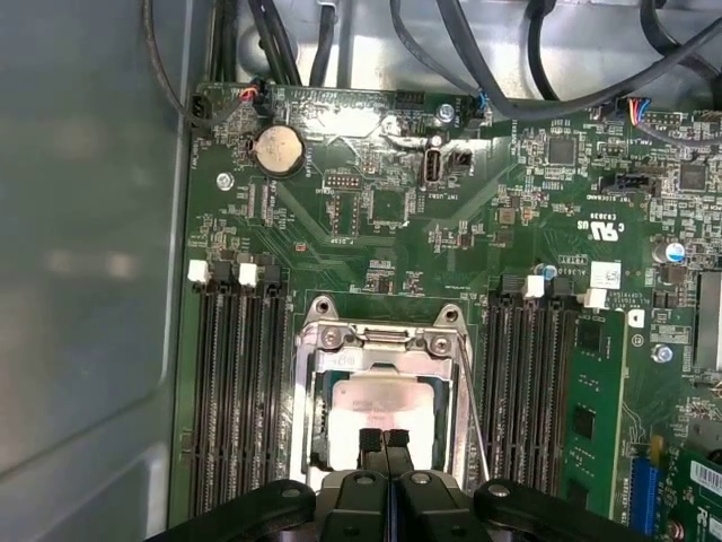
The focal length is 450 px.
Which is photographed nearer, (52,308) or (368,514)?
(368,514)

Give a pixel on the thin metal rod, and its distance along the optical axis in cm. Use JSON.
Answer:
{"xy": [477, 428], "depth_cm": 19.2}

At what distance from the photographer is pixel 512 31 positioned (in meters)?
0.208

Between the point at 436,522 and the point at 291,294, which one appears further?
the point at 291,294

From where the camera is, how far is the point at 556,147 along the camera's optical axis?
0.194m

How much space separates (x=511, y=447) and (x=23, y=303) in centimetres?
18.3

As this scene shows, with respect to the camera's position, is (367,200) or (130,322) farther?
(367,200)

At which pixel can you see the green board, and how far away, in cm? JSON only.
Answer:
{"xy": [385, 243], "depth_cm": 19.5}

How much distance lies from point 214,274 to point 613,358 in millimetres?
155

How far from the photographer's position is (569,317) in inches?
7.36

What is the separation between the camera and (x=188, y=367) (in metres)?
0.194

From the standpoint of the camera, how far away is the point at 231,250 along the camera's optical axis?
0.642ft

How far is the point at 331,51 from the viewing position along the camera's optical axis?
0.694 ft

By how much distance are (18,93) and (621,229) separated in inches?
8.42

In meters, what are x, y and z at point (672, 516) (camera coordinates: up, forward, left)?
(-0.093, 0.172, -0.122)

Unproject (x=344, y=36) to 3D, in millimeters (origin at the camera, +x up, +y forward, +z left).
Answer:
(113, 211, 6)

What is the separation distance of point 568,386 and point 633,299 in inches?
1.93

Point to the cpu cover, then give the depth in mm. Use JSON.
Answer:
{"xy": [378, 338], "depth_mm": 189}

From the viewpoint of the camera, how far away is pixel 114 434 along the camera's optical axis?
0.505 ft

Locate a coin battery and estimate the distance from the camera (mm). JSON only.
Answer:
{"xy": [279, 150], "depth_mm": 190}

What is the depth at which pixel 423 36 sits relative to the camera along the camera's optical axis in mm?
209
